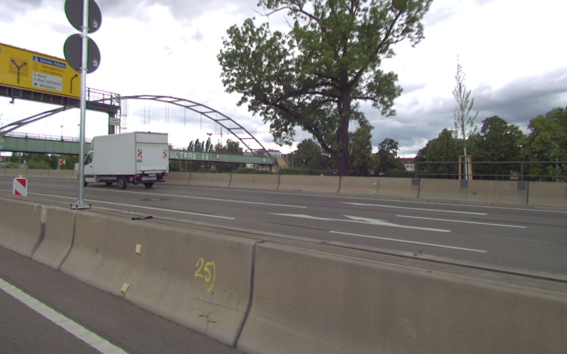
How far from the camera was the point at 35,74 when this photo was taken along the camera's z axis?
80.3 ft

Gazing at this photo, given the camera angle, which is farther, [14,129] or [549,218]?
[14,129]

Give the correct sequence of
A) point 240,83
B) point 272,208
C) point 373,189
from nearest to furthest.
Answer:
point 272,208, point 373,189, point 240,83

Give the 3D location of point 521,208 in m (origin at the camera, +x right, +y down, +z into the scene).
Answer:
(7.18, 0.91, 12.37)

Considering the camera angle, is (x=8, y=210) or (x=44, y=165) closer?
(x=8, y=210)

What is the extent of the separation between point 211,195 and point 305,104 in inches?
452

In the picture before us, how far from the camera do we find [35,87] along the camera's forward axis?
2450 cm

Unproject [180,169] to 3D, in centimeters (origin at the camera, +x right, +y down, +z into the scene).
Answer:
(-561, -41, 2127)

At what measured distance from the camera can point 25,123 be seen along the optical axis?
194ft

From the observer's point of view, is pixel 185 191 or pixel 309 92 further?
pixel 309 92

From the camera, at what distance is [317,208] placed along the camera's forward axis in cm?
1266

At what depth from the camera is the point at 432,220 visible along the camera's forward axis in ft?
32.6

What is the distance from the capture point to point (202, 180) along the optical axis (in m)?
23.4

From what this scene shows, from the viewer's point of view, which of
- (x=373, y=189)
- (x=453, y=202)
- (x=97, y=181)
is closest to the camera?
(x=453, y=202)

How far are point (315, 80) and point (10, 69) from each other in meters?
19.2

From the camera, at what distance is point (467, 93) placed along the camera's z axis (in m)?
20.4

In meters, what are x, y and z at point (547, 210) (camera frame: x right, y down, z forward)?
(7.68, 0.93, 11.98)

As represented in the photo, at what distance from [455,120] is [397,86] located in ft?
23.2

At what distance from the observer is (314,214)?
11.2 m

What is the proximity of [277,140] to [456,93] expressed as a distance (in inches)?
598

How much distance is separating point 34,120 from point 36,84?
43.2 m

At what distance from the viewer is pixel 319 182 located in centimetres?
1832

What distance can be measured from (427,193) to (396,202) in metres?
1.89
